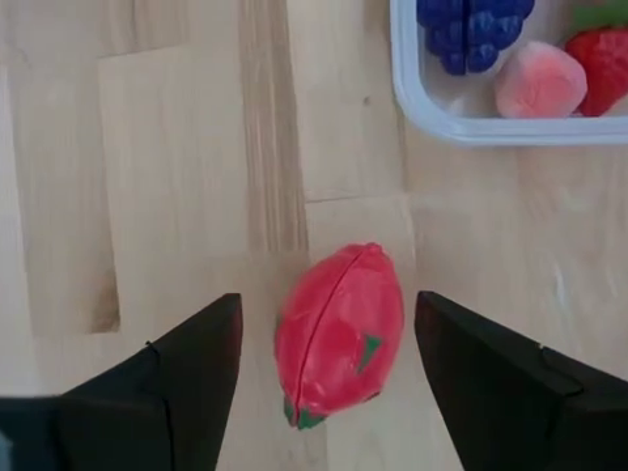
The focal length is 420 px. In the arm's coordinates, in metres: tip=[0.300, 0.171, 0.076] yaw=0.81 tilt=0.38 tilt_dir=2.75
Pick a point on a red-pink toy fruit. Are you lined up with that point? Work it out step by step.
Red-pink toy fruit: at (340, 332)
Spot straight below the gripper: (333, 289)
Gap right in the image ≈ 0.003 m
Gap up in the image ≈ -0.015 m
Image right, in the arm's axes = (cos(yaw), sin(yaw)) = (cos(0.81), sin(0.81)) = (0.689, 0.724)
Image up, in the arm's axes = (-sin(yaw), cos(yaw)) = (-0.724, 0.689)
Move = gap right × image right + gap up × image up = 0.003 × (0.689, 0.724) + (-0.015) × (-0.724, 0.689) = (0.013, -0.008) m
New position = tip + move = (0.300, 0.171) + (0.013, -0.008) = (0.313, 0.163) m
Distance to move = √(0.013² + (-0.008)²) = 0.015 m
Lined up (within 0.02 m)? 0.015 < 0.02, so yes
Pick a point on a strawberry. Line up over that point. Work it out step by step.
Strawberry: at (616, 55)
Spot straight below the gripper: (333, 289)
Gap right in the image ≈ 0.103 m
Gap up in the image ≈ 0.085 m
Image right, in the arm's axes = (cos(yaw), sin(yaw)) = (cos(0.81), sin(0.81)) = (0.689, 0.724)
Image up, in the arm's axes = (-sin(yaw), cos(yaw)) = (-0.724, 0.689)
Move = gap right × image right + gap up × image up = 0.103 × (0.689, 0.724) + 0.085 × (-0.724, 0.689) = (0.009, 0.133) m
New position = tip + move = (0.300, 0.171) + (0.009, 0.133) = (0.309, 0.304) m
Distance to move = √(0.009² + 0.133²) = 0.133 m
Lined up before the move (within 0.02 m)? 0.133 ≥ 0.02, so no
